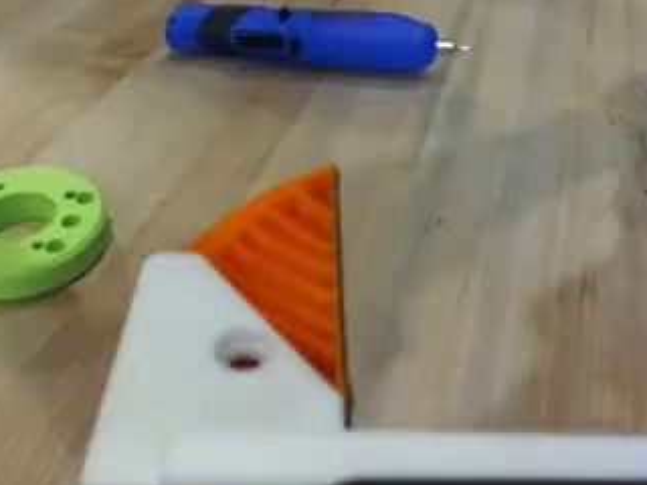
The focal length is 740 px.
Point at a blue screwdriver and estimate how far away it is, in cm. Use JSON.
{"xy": [310, 37], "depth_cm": 54.0}
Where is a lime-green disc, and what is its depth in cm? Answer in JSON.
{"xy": [17, 229], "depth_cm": 40.3}
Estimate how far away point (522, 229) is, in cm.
43.1
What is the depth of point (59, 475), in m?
0.294
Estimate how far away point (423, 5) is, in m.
0.677
